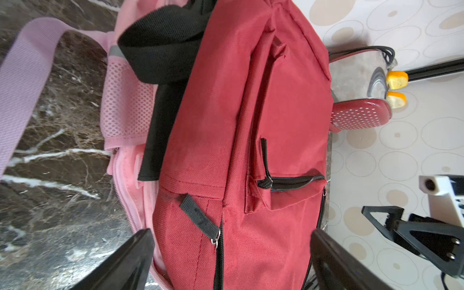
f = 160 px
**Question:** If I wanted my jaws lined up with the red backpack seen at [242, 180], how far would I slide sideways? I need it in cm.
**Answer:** 1.2 right

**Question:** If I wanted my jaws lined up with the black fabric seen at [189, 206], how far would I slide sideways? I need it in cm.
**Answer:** 3.1 left

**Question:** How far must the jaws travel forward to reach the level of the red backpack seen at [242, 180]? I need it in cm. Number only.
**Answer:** 6.8

